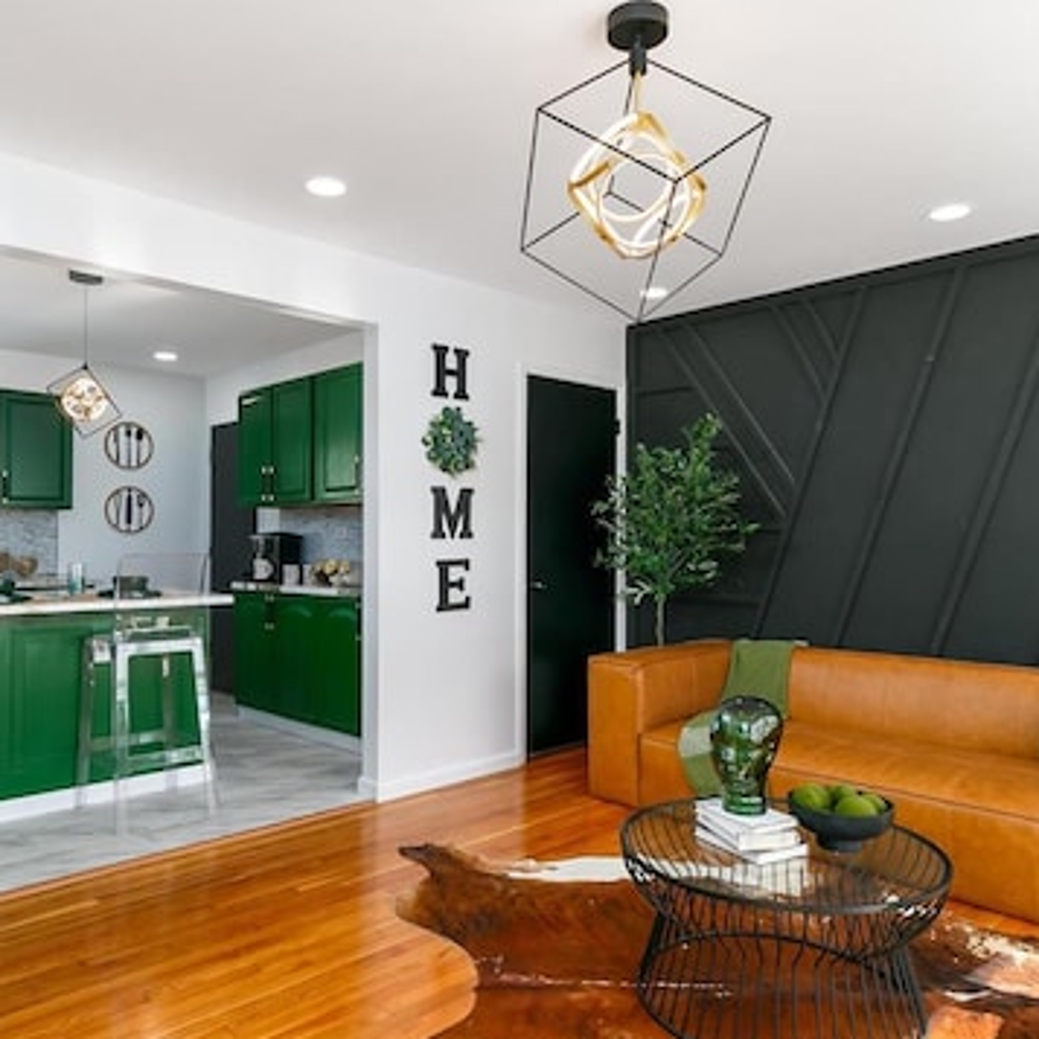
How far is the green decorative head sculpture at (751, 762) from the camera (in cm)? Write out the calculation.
Edges: (755, 696), (730, 813)
Physical span: about 33.9 cm
Span in the image = sqrt((755 - 730)^2 + (813 - 696)^2) = 120 px
Focal length: about 830 px
Distance from the camera = focal length * physical span / span in the image = 830 * 33.9 / 120 = 234.5 cm
